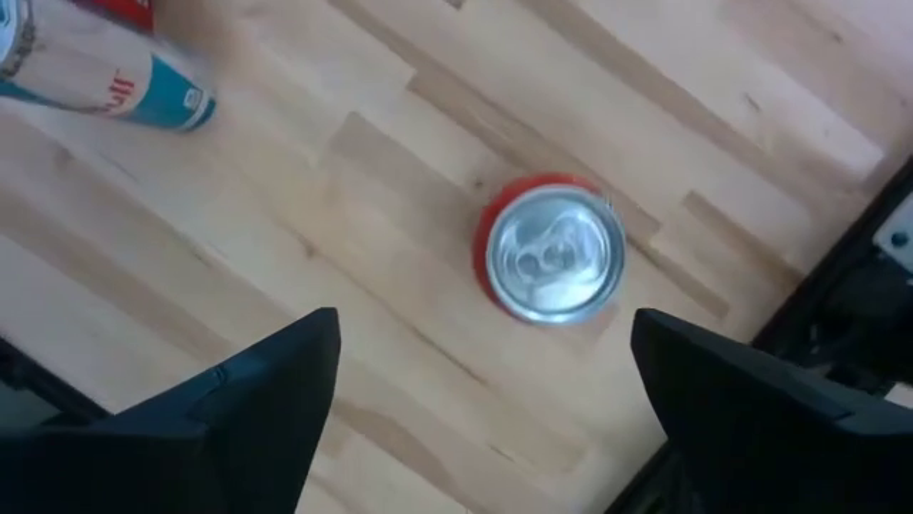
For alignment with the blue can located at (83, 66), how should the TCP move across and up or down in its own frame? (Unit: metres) 0.169 metres left, 0.062 metres up
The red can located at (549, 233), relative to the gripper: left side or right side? right
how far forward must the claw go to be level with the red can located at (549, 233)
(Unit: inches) 2.9 inches
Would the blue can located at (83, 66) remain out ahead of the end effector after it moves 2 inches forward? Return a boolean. true
